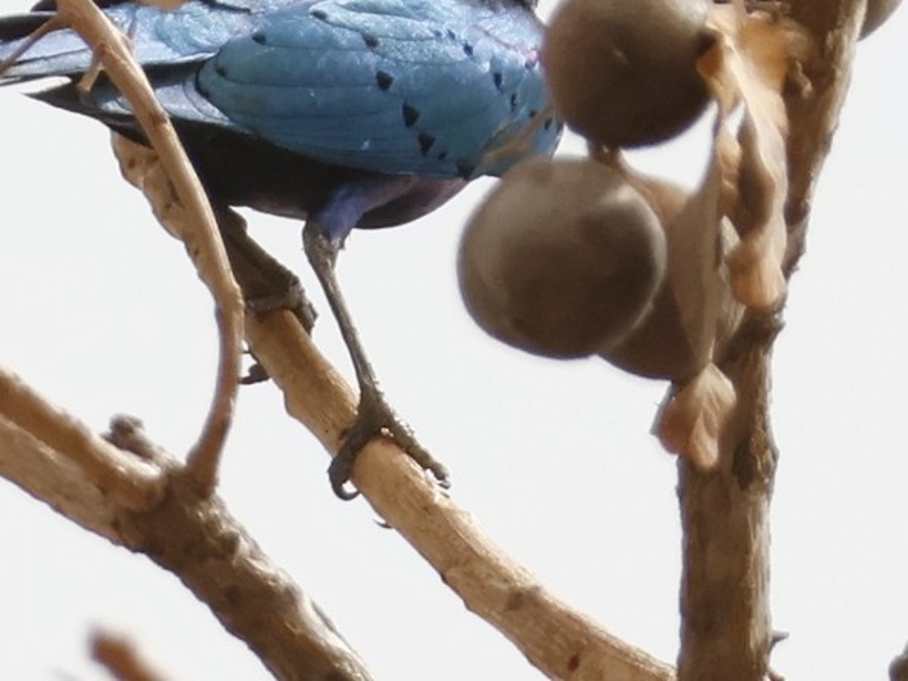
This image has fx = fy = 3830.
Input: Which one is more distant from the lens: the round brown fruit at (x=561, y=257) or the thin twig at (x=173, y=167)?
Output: In terms of distance to the camera, between the round brown fruit at (x=561, y=257) and the thin twig at (x=173, y=167) the larger belongs to the thin twig.
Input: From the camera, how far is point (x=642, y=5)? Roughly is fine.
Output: Relative to the camera, point (x=642, y=5) sits at a depth of 89 cm.
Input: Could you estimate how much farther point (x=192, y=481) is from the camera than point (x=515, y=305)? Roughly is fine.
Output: With point (x=515, y=305) set to zero depth, point (x=192, y=481) sits at 26 cm.
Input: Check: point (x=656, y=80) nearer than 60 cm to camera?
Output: no
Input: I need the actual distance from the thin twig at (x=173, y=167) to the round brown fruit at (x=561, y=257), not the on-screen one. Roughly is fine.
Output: The actual distance between the thin twig at (x=173, y=167) and the round brown fruit at (x=561, y=257) is close to 21 cm.
